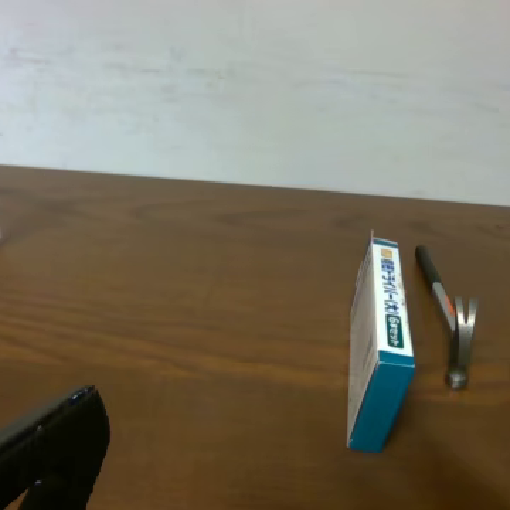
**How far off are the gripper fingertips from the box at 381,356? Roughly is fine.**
6 inches

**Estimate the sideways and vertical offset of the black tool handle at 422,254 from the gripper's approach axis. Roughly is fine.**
right by 4 inches / down by 5 inches

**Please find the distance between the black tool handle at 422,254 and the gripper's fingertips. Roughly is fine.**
15 inches

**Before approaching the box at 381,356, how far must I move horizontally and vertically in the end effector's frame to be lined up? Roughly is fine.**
right by 1 inch / down by 3 inches

